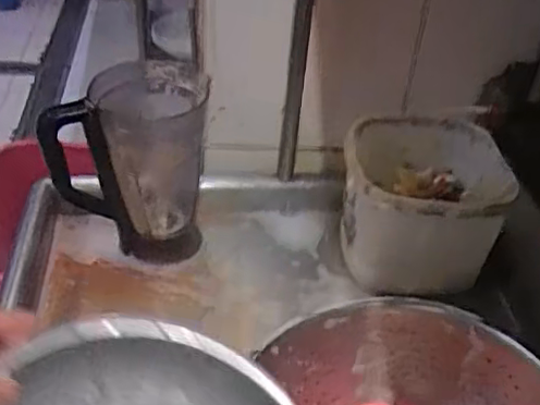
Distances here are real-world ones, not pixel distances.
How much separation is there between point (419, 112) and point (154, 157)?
391 mm

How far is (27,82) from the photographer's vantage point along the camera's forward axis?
2.791m

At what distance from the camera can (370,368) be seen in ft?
2.460

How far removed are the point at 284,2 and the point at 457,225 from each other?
38.3 centimetres

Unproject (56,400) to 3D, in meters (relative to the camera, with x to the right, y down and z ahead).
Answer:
(-0.156, 0.144, 0.484)

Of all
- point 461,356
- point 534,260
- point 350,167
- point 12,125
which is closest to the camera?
point 461,356

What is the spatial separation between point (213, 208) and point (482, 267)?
0.415 metres

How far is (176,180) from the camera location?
0.928 metres

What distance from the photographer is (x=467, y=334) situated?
69.6 centimetres

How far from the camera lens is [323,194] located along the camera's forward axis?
104.4 cm

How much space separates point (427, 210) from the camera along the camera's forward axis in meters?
0.818

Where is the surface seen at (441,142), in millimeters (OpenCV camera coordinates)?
(253, -88, 1003)

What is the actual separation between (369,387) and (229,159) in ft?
1.552

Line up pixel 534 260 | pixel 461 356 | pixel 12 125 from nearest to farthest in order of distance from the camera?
pixel 461 356 → pixel 534 260 → pixel 12 125

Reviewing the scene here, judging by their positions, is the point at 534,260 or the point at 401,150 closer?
the point at 534,260

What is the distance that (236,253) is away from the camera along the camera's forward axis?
39.57 inches

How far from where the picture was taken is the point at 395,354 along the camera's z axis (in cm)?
74.4

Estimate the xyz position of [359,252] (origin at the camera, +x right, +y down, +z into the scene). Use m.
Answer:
(0.125, 0.069, 0.938)

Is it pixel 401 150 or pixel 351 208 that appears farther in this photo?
pixel 401 150

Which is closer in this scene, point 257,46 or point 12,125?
point 257,46

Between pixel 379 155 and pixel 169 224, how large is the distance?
33.0cm

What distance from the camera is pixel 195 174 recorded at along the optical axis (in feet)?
3.051

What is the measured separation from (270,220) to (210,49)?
10.66 inches
